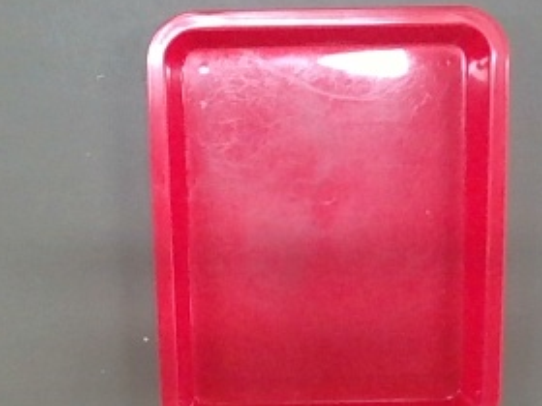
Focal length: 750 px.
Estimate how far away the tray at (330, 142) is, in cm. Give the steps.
Real size: about 26.0 cm
Edge pixels: (155, 231), (502, 221)
Size in the image = sqrt((502 - 155)^2 + (231 - 221)^2) = 347 px
Depth = focal length * real size / size in the image = 750 * 26.0 / 347 = 56.2 cm
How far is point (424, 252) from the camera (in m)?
0.593
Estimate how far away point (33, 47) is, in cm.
57.3
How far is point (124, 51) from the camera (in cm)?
57.3
